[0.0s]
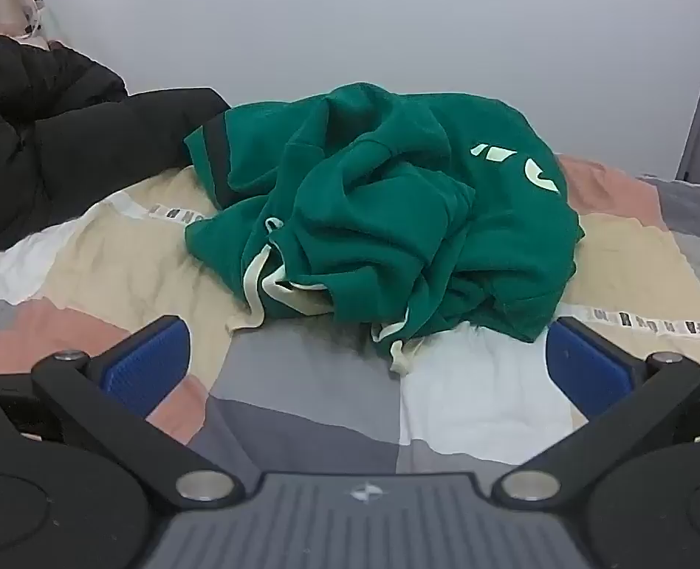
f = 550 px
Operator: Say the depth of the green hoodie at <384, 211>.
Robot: About 46.6 centimeters.
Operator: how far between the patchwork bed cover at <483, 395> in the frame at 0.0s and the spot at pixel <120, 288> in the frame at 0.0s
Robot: About 33.6 centimeters.
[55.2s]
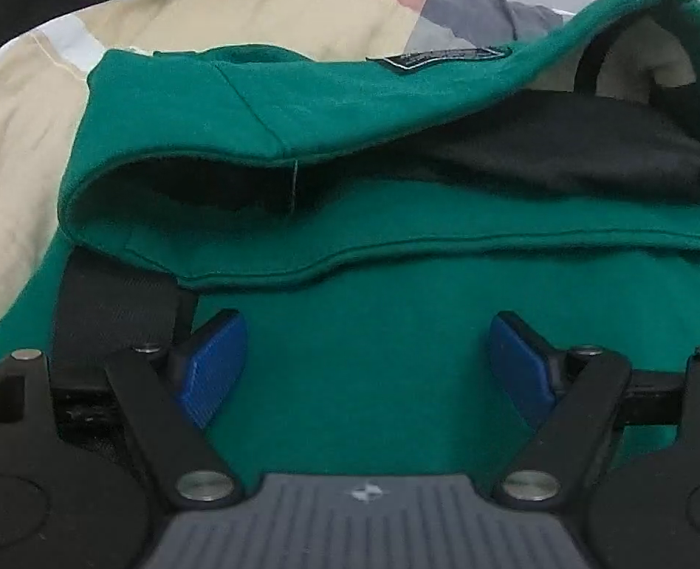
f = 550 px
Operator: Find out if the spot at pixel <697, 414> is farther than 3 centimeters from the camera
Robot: Yes.
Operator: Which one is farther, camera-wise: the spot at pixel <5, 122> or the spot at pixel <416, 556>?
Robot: The spot at pixel <5, 122>.
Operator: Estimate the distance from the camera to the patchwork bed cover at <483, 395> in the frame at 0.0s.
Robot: About 44.3 centimeters.
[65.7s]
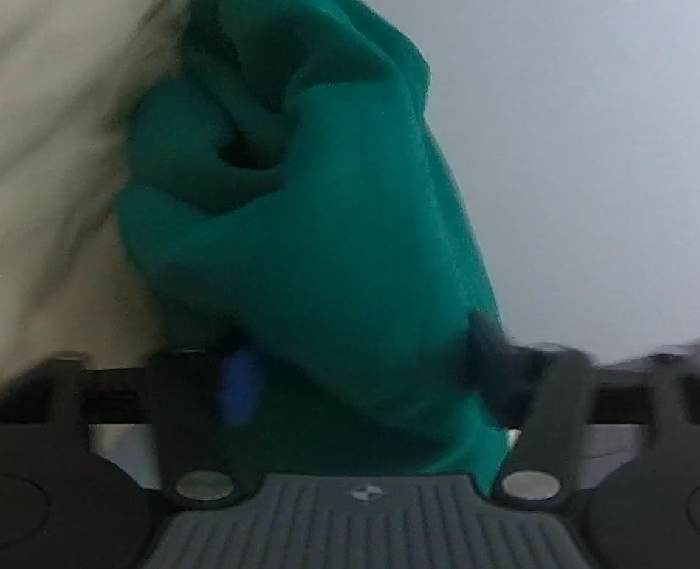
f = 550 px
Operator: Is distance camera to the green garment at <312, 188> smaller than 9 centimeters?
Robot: No.
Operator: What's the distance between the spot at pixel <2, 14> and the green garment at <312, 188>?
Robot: About 12.0 centimeters.
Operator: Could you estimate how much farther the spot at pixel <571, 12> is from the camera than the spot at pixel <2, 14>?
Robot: About 107.1 centimeters.
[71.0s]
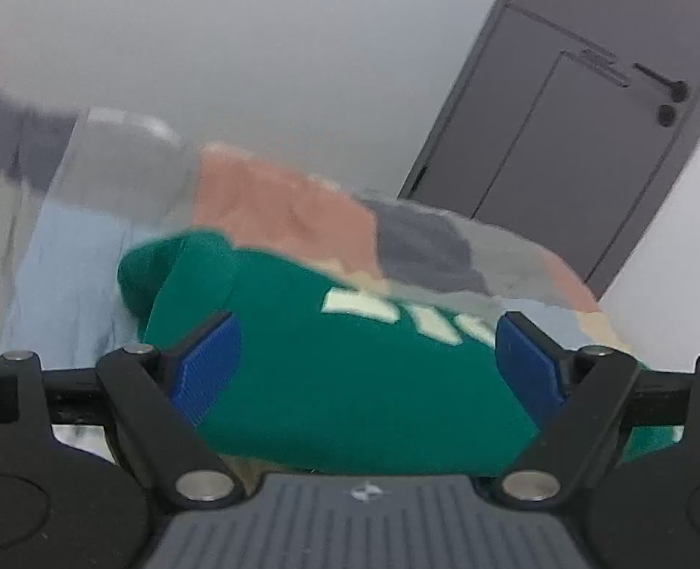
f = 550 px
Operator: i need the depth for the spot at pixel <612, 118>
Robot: About 122.0 centimeters.
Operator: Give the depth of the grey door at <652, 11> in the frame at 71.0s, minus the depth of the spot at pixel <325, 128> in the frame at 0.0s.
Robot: 56.5 centimeters.
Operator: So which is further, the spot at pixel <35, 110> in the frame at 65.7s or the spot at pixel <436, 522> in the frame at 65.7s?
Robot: The spot at pixel <35, 110> in the frame at 65.7s.
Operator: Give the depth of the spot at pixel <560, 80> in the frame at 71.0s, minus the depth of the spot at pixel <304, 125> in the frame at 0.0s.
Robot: 82.3 centimeters.
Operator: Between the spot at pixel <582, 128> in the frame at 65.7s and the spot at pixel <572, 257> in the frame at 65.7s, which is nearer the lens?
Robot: The spot at pixel <582, 128> in the frame at 65.7s.
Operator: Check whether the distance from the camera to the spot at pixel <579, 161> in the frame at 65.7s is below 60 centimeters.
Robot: No.
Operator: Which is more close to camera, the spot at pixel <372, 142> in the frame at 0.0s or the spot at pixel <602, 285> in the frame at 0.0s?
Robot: The spot at pixel <372, 142> in the frame at 0.0s.
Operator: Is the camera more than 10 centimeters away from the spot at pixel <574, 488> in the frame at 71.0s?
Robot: No.
